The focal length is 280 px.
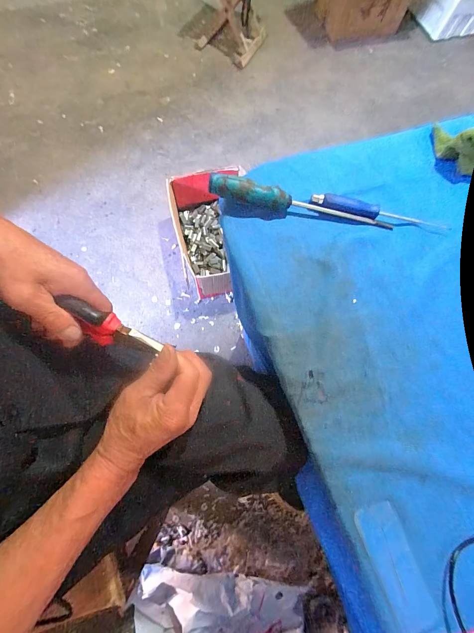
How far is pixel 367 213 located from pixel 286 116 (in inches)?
47.86

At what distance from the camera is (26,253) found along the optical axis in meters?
0.261

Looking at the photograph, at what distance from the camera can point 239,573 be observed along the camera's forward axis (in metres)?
0.717

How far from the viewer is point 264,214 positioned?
1.242ft

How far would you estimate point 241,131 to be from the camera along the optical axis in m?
1.298

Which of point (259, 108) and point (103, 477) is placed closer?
point (103, 477)

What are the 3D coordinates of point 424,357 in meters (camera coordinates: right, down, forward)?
(0.222, 0.049, 0.333)

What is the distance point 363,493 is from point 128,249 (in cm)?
103.1

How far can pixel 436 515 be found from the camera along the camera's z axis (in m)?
0.286

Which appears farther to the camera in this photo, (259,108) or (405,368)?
(259,108)

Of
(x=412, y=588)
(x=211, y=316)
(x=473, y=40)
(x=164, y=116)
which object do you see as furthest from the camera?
(x=473, y=40)

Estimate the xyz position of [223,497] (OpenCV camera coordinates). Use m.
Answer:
(-0.039, 0.530, 0.826)

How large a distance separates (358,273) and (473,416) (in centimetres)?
20.3

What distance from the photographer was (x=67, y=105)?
125.0 centimetres

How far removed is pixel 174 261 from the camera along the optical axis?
3.486 feet

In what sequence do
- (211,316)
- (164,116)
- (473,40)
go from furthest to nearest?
1. (473,40)
2. (164,116)
3. (211,316)

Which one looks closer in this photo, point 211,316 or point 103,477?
point 103,477

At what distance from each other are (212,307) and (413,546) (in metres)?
0.831

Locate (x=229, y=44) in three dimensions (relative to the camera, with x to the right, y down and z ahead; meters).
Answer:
(-0.038, -1.324, 1.370)

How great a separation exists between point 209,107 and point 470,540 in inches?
63.71

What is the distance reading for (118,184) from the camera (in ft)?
3.757

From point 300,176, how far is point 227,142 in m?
1.107

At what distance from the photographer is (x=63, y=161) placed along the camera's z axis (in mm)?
1180
